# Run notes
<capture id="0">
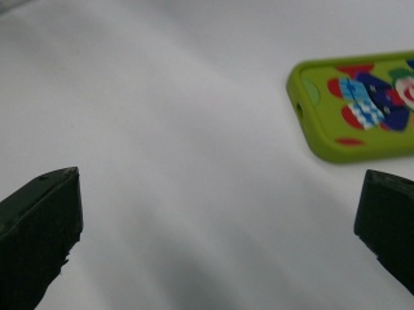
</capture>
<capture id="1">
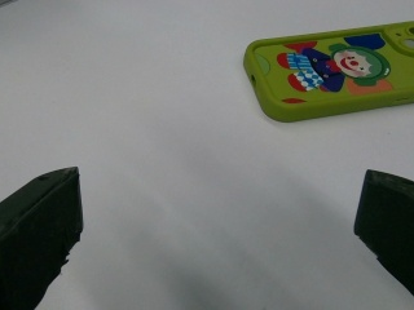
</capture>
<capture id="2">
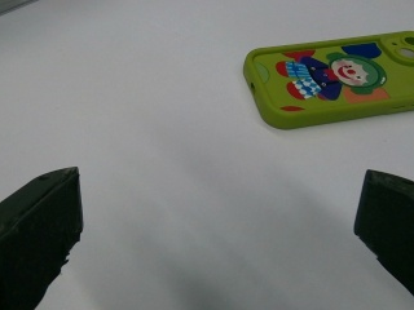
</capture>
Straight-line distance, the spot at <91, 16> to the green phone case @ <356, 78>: 24.9 cm.
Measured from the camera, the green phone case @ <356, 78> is 20.6 cm away.
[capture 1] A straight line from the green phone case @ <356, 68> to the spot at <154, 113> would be 14.4 cm long.
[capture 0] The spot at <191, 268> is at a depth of 13.2 cm.
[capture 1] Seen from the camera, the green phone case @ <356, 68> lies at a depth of 20.2 cm.
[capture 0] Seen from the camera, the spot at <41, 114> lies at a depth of 18.4 cm.
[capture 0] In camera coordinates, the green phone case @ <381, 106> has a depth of 17.2 cm.
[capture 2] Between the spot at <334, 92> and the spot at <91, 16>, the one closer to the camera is the spot at <334, 92>.
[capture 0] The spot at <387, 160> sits 16.2 cm from the camera.
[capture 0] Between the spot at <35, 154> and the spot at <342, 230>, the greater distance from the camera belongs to the spot at <35, 154>.
